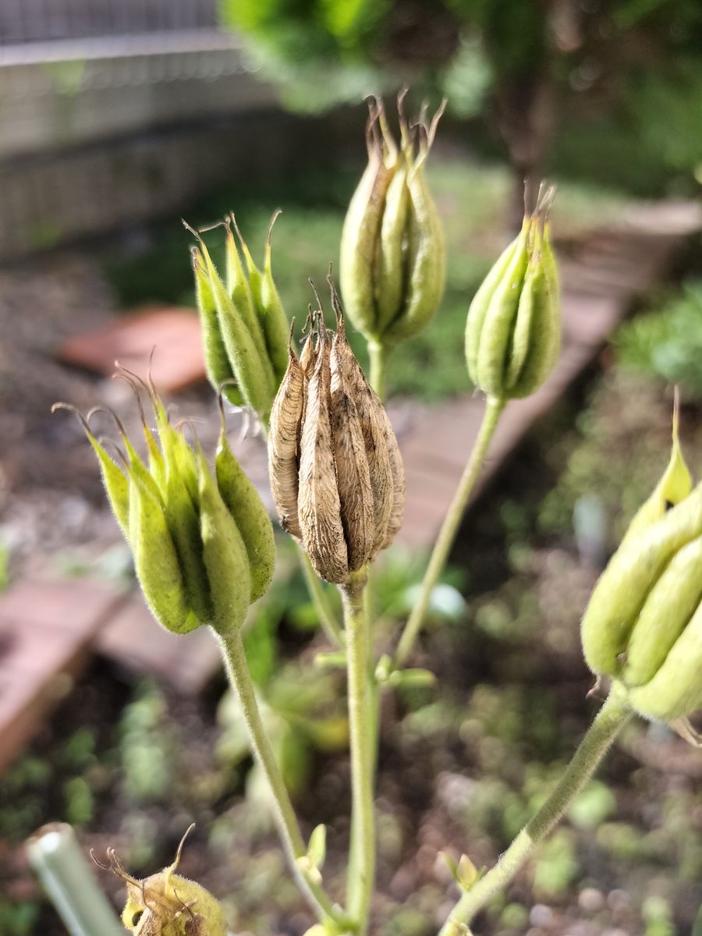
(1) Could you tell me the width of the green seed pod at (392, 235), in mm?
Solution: My estimate is 12 millimeters.
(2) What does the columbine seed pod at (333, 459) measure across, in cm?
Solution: Probably around 1.2 centimeters.
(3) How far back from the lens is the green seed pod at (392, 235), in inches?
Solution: Around 5.6 inches.
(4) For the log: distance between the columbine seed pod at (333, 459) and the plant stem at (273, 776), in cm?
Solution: Best guess: 4.2 centimeters.
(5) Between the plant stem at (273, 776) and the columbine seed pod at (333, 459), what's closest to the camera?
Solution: Going with the columbine seed pod.
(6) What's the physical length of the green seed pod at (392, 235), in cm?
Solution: Around 2.9 centimeters long.
